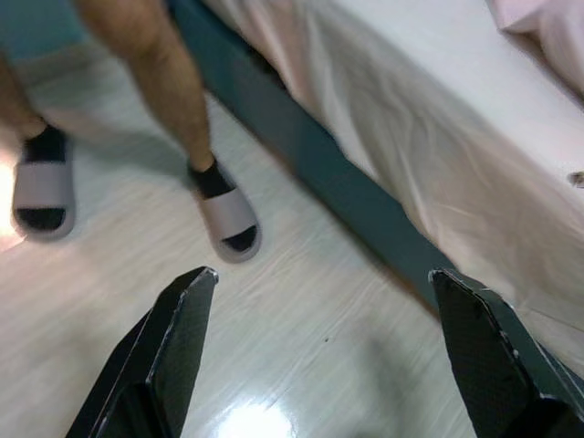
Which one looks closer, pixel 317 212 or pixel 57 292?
pixel 57 292

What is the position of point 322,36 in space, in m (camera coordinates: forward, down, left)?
(0.611, -0.298, -0.042)

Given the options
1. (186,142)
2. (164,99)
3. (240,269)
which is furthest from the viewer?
(240,269)

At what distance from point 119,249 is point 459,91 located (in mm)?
661

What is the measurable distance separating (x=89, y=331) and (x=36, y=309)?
0.099 meters

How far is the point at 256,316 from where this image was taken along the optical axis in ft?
2.399

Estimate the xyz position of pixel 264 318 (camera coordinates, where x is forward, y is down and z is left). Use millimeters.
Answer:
(733, 201, 66)

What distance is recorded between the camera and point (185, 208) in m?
0.799

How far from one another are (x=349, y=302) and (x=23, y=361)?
596mm

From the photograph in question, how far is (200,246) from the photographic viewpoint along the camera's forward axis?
2.510 ft

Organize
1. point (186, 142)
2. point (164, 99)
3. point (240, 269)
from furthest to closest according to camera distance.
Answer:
point (240, 269)
point (186, 142)
point (164, 99)

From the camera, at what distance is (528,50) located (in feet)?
2.030

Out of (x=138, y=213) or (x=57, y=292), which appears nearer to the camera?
(x=57, y=292)

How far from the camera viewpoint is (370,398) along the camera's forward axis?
2.415 feet

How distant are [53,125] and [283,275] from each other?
0.572 meters

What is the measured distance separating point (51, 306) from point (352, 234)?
2.022ft

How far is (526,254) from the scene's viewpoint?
55.8cm

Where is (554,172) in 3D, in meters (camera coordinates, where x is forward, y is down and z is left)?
(0.498, -0.060, -0.348)

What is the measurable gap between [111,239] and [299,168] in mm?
425

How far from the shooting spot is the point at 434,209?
0.612 m

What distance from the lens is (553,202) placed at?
19.95 inches

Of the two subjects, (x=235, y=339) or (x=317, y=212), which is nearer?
(x=235, y=339)

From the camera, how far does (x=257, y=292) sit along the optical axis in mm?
751
